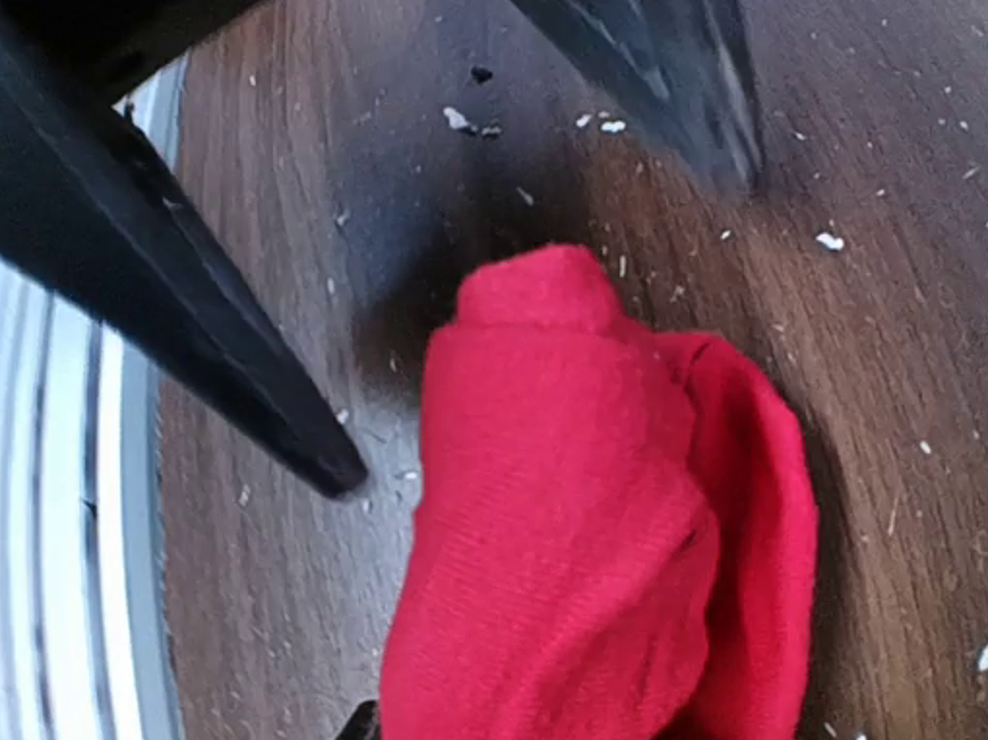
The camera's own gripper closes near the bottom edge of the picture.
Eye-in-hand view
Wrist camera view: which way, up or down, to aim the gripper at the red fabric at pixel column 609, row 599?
In this camera frame, the fingers aim at the red fabric at pixel column 609, row 599 once they move up.
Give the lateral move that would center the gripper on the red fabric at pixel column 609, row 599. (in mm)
With respect to the gripper tips, the lateral displacement of the red fabric at pixel column 609, row 599 is 11 mm to the right.
